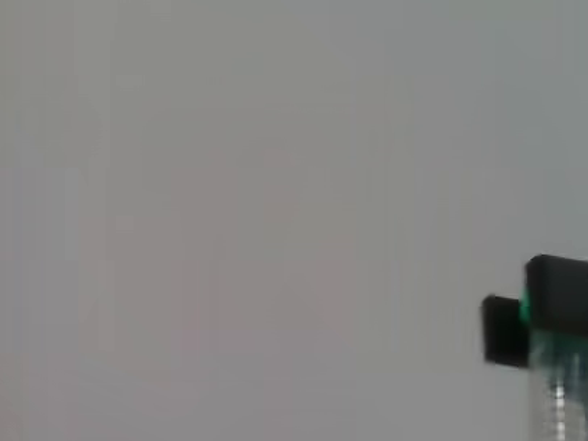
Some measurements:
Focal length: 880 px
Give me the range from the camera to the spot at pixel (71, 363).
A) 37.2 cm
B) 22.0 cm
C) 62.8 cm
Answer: A
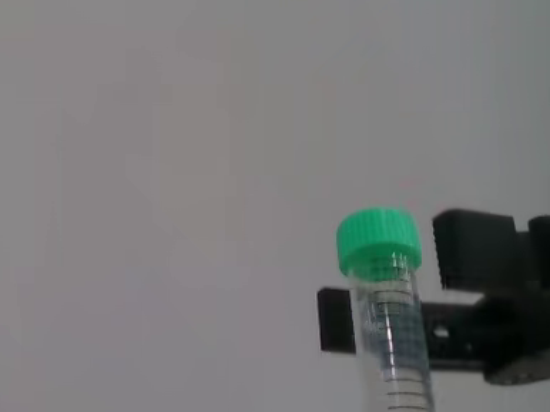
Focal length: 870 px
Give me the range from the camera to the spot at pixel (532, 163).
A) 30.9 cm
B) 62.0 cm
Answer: B
